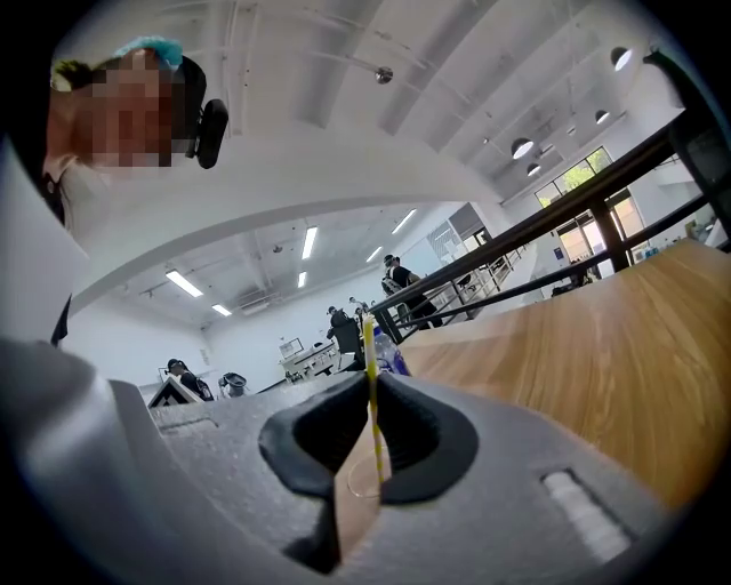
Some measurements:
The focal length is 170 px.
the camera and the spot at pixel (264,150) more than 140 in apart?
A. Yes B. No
B
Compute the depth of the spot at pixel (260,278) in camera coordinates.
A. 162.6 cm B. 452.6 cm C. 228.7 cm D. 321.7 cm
B
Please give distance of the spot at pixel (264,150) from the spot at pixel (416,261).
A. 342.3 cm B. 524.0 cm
B
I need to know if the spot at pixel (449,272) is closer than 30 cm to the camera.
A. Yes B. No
B
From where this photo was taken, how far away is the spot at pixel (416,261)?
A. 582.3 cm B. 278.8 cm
A
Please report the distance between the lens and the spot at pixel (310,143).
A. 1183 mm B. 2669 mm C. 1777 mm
C
